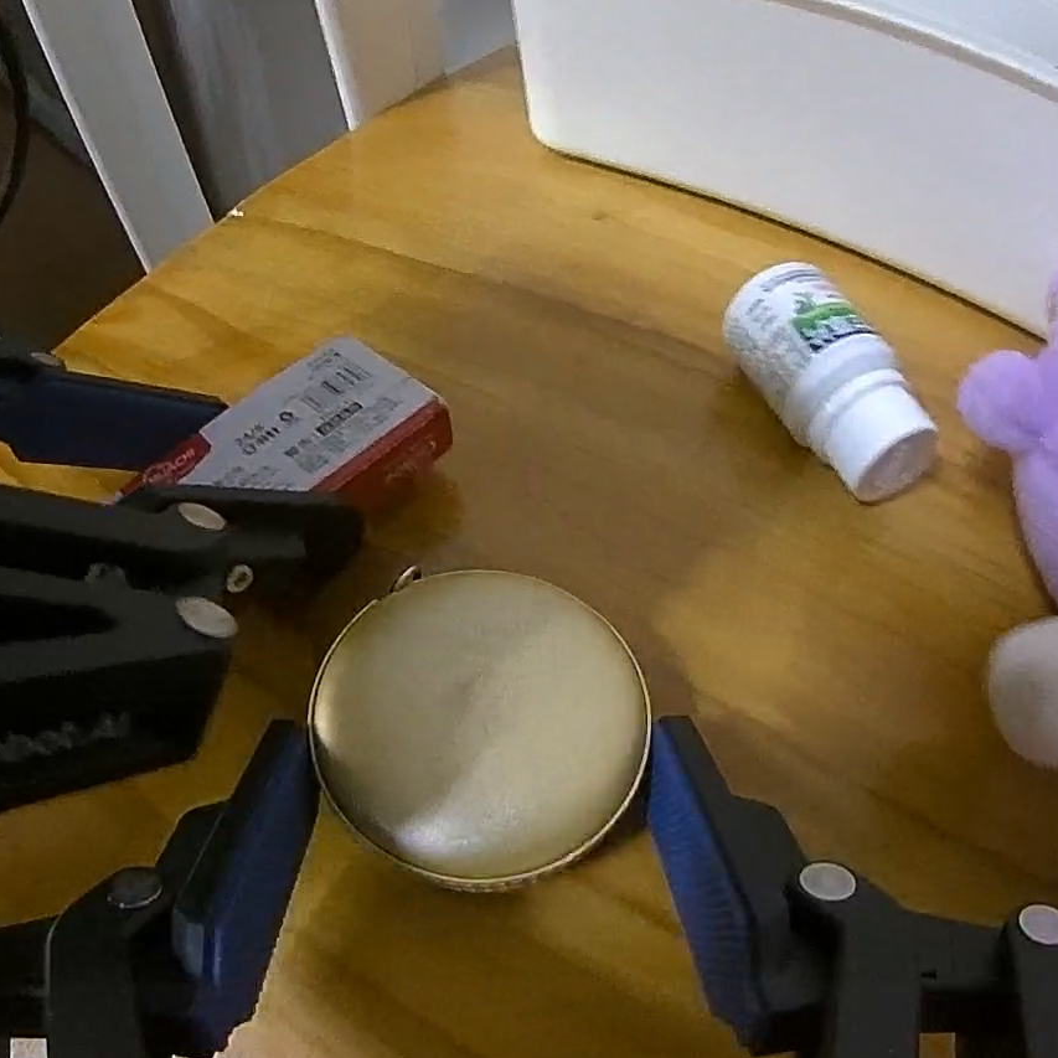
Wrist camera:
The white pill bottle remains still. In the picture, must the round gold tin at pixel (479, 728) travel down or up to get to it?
up
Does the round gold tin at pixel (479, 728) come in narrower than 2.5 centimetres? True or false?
false
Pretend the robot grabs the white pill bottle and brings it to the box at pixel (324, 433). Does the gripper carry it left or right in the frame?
left
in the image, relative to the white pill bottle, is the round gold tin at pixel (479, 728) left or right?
left
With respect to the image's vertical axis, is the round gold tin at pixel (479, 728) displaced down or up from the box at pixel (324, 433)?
down
